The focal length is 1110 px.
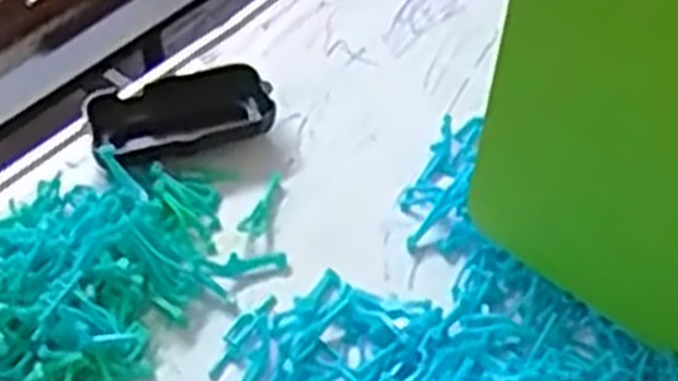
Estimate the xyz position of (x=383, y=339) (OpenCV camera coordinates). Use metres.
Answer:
(0.022, 0.076, 0.570)

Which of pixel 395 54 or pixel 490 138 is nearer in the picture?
pixel 490 138

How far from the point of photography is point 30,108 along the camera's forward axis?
2.803ft

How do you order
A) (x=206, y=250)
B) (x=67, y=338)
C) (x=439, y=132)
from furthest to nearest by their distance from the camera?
(x=439, y=132) → (x=206, y=250) → (x=67, y=338)

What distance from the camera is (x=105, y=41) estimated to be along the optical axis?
888 millimetres

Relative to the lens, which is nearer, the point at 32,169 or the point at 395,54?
the point at 32,169

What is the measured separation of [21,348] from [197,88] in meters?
0.212

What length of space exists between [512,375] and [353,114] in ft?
0.689

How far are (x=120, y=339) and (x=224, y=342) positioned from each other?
0.184 feet

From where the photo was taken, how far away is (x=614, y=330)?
0.583m

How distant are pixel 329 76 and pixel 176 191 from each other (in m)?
0.141

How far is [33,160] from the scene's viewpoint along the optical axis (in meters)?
0.648

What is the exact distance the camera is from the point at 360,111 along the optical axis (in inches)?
27.25

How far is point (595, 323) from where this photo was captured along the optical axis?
58.7 centimetres

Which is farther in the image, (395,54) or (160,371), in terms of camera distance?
(395,54)

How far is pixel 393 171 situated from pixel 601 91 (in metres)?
0.129

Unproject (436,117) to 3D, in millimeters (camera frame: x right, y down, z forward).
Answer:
(60, -45, 684)

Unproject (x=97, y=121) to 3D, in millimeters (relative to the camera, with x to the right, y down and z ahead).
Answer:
(-142, -40, 648)

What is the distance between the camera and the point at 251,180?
0.646 meters

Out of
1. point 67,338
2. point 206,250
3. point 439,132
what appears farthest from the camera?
point 439,132

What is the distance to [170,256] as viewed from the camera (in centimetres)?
59.5

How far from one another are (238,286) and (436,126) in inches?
6.57

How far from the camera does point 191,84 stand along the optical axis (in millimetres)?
681
